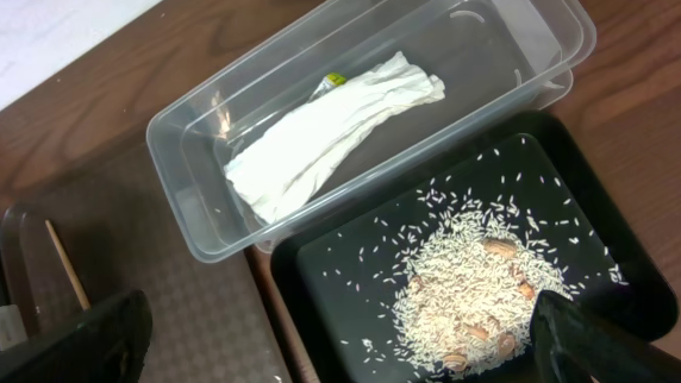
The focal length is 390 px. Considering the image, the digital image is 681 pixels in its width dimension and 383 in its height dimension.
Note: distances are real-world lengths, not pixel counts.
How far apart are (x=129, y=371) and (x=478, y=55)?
35.2 centimetres

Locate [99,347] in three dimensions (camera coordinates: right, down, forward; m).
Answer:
(-0.048, 0.031, 0.077)

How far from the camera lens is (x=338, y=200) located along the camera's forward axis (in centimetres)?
30.6

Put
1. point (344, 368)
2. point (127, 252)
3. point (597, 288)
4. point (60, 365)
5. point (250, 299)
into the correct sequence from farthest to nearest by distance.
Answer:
point (127, 252), point (250, 299), point (344, 368), point (597, 288), point (60, 365)

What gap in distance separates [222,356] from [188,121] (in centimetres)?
23.4

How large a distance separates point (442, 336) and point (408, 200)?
4.81 inches

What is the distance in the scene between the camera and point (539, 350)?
0.094 meters

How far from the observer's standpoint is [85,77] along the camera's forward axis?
46.3 cm

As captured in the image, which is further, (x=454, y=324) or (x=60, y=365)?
(x=454, y=324)

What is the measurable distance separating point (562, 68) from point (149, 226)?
41.3cm

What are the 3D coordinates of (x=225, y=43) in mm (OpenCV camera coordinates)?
(-126, -163, 418)

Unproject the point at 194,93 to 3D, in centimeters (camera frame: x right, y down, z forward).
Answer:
(-11.6, -7.8, 30.4)

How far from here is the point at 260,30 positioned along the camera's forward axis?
1.342 ft

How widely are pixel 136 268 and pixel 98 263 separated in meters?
0.053

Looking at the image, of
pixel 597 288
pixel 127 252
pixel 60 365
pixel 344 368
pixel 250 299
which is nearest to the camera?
pixel 60 365

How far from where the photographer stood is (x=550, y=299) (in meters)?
0.089

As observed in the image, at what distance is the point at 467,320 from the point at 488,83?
0.684 feet

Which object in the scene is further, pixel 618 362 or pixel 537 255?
pixel 537 255

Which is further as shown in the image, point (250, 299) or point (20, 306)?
point (20, 306)

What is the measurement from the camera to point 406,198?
0.358 m

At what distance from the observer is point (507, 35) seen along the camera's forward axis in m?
0.335

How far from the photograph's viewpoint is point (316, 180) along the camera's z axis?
354 mm

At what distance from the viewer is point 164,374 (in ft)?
1.327
